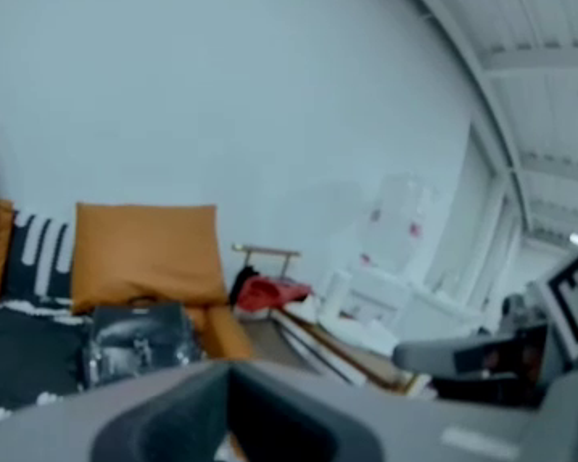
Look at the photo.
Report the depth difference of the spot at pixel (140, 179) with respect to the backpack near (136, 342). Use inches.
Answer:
12.1
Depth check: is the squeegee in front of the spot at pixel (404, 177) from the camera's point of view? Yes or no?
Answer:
not in view
